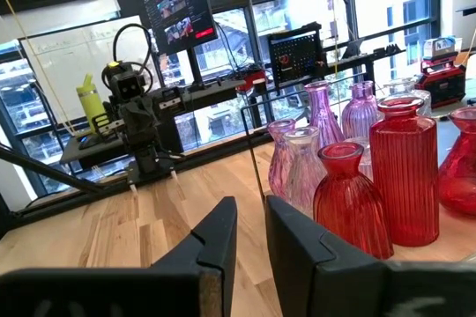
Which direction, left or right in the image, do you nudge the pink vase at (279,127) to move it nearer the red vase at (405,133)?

Right

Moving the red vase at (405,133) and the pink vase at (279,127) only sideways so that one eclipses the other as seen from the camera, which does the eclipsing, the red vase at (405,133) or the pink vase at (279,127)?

The red vase

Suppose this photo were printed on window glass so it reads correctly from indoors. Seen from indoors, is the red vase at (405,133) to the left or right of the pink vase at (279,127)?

Right

